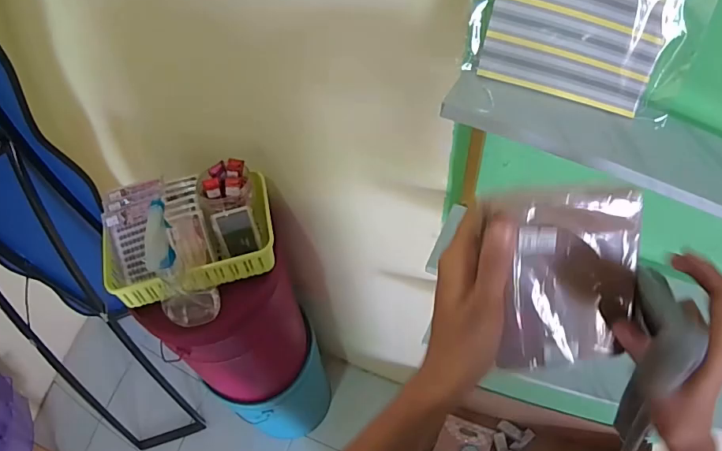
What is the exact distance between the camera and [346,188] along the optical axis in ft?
2.46

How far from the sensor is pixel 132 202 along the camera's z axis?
72.6 cm

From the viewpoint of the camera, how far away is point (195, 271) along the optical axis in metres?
0.69

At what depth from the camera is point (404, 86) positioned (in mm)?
529

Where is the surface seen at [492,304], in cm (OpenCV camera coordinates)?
(7.2, 4.4, 25.9)

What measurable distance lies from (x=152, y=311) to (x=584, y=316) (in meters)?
0.67

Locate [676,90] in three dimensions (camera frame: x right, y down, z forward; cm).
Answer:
(26.9, -12.3, 34.7)

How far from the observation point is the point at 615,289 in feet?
0.86

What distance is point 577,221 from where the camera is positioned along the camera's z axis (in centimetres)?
25.1

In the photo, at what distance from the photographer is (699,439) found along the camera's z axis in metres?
0.23

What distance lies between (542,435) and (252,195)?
98.9 cm

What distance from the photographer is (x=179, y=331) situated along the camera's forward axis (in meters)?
0.74

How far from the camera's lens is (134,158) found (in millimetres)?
968

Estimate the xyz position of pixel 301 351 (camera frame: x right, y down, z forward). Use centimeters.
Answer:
(-13.6, 26.3, 100.8)
